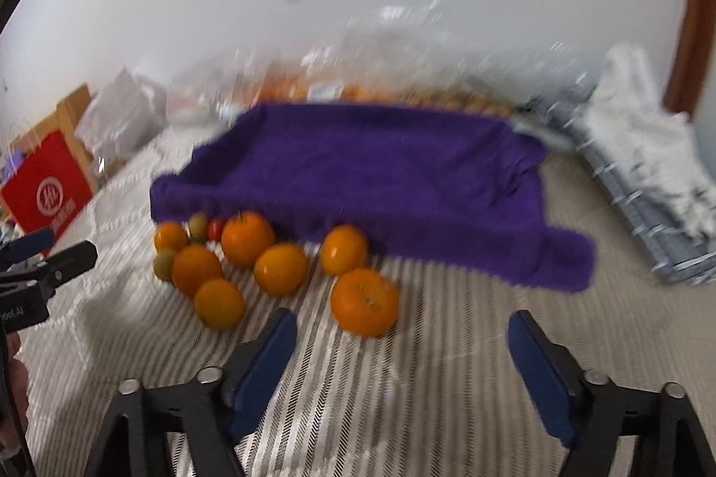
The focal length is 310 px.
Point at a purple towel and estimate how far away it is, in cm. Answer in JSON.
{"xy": [439, 186], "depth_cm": 28.6}
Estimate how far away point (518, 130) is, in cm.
34.2
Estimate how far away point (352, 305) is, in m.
0.168
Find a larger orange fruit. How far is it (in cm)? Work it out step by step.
Position in the image: (364, 301)
Opposite edges: (330, 302), (398, 302)
Size in pixels = 398 − 330 = 68 px
Actual size ≈ 4.0 cm
Distance = focal length × actual size ÷ size in pixels = 310 × 4.0 ÷ 68 = 18.2 cm
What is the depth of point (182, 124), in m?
0.418
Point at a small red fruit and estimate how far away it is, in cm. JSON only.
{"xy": [216, 225], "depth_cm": 22.1}
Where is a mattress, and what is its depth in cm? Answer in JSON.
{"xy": [414, 433], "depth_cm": 13.7}
